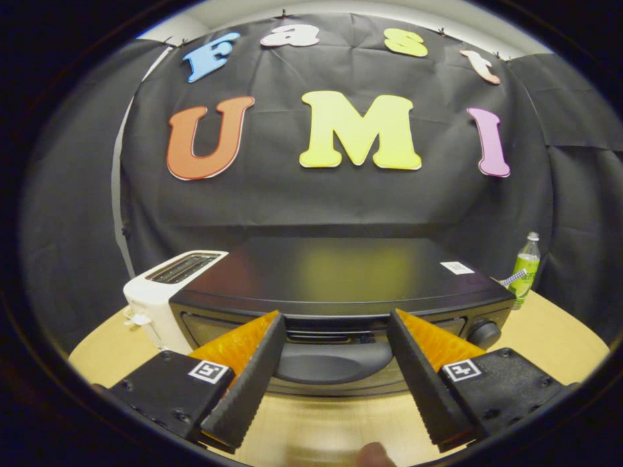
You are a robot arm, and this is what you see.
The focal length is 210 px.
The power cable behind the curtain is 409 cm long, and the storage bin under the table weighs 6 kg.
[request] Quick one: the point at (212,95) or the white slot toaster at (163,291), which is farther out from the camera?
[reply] the point at (212,95)
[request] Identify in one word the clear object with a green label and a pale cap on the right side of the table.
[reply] Bottle
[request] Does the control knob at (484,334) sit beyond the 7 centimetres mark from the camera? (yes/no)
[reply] yes
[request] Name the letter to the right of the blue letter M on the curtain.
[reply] The M is yellow; it's I.
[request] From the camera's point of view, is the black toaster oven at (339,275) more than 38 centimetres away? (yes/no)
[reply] no
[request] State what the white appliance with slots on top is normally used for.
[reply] It is normally used for toasting slices of bread.
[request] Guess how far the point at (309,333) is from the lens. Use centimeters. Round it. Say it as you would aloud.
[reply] fourteen centimetres
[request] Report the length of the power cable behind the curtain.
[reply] The power cable behind the curtain is 409 cm long.
